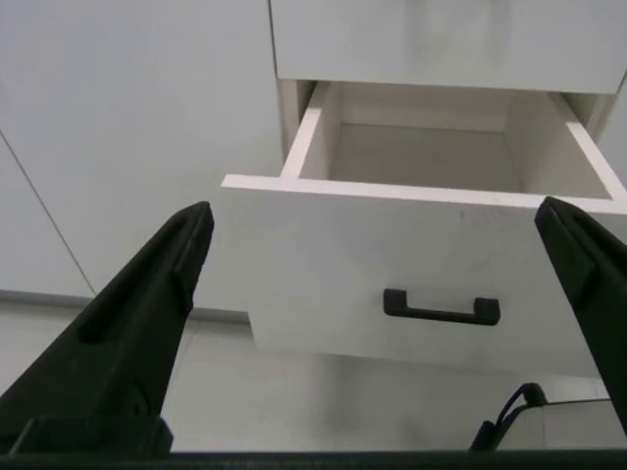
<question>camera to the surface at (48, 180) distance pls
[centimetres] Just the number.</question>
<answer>63.7</answer>
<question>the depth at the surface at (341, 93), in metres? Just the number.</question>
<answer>0.690</answer>
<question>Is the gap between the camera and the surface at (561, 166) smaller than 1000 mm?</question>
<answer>Yes</answer>
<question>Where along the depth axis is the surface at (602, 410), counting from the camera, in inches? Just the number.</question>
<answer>18.1</answer>
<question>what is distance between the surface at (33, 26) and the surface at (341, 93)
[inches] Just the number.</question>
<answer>15.8</answer>
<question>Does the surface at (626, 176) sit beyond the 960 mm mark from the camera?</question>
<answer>No</answer>
